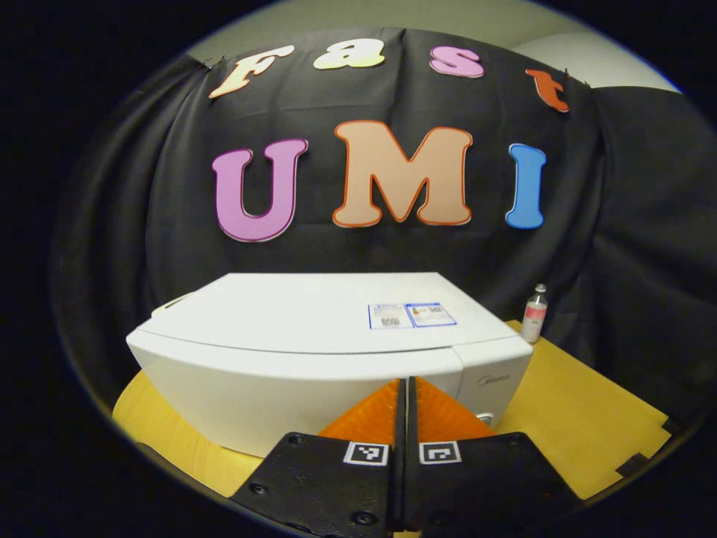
- Please tell me whether the small bottle located at <535, 314> or the white microwave oven located at <323, 351> is farther from the camera. Reply in plain English.
- The more distant is the small bottle.
- How far back from the lens is the point at <526, 279>? Reply in plain English.
- Maybe 57.8 centimeters.
- Camera distance of the point at <459, 313>? Reply in plain English.
- I'd say 23.2 centimeters.
